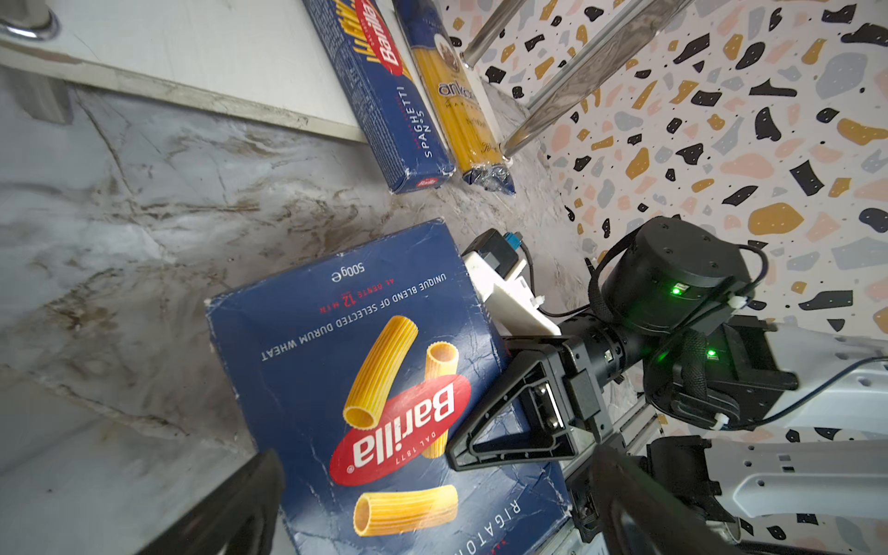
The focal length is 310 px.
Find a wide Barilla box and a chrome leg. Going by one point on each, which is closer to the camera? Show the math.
Wide Barilla box: pixel (377, 82), depth ≈ 28.0 cm
Chrome leg: pixel (624, 47), depth ≈ 35.4 cm
Compare the depths: 28.0 < 35.4
Closer to the camera: wide Barilla box
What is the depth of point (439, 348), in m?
0.184
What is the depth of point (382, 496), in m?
0.165
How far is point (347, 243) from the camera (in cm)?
32.0
